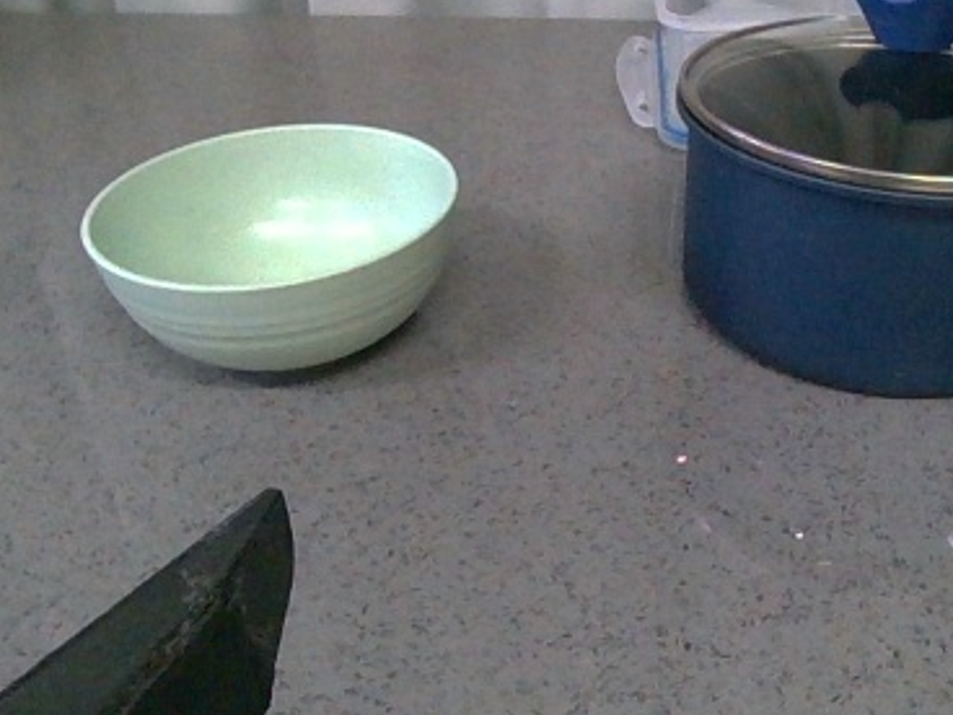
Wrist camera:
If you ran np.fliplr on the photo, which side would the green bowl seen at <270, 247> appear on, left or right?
right
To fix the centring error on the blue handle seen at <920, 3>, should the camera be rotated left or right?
right
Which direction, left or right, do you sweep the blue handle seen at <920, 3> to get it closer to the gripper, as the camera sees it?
left
